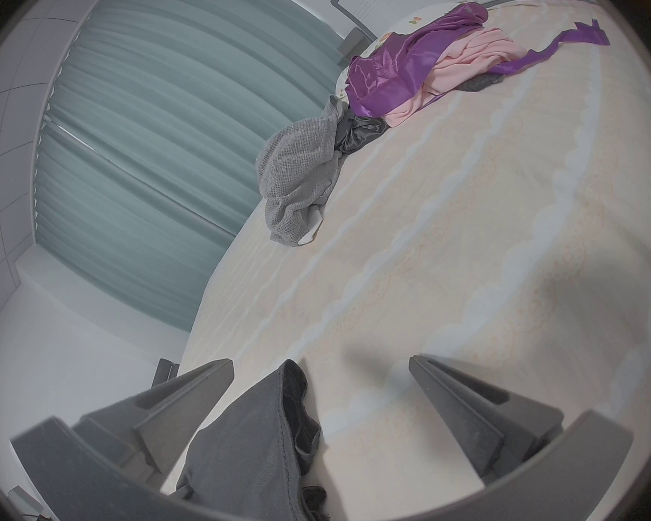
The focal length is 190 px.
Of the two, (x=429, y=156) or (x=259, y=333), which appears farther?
(x=259, y=333)

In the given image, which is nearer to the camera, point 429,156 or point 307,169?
point 429,156

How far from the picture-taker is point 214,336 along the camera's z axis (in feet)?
1.41

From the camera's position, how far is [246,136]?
1127 mm

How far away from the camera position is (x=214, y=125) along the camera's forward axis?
3.373ft

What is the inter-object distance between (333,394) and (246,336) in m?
0.20

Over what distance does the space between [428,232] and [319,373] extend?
0.13 metres

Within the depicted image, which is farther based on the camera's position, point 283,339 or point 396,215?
point 283,339

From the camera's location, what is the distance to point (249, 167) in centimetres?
125.1

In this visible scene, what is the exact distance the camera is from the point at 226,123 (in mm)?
1042

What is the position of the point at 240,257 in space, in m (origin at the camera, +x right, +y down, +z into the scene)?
(-0.305, -0.013, 0.657)

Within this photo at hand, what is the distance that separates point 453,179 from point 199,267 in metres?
1.97

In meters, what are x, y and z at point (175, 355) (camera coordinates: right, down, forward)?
(-1.791, 1.127, 1.782)

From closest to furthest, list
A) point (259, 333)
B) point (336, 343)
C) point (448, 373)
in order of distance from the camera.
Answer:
point (448, 373) → point (336, 343) → point (259, 333)

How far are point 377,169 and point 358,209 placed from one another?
62 millimetres

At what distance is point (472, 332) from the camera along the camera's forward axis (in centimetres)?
7.7

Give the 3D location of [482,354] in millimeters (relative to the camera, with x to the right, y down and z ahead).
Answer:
(72, 42, 68)

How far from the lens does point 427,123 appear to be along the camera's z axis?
0.18 m

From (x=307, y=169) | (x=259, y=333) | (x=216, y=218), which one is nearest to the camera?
(x=259, y=333)

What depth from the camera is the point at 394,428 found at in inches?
3.06

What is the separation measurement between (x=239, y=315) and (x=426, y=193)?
357mm

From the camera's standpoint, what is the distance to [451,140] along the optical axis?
0.14m

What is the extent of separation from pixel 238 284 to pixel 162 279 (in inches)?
71.72
